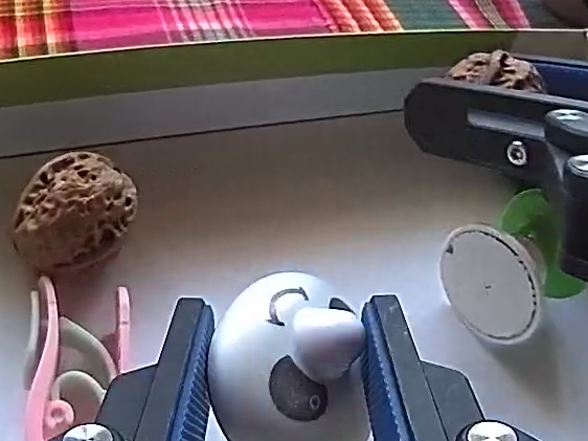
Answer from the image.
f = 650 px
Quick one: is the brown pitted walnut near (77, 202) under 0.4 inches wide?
No.
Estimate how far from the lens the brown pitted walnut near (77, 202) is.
About 13.5 centimetres.
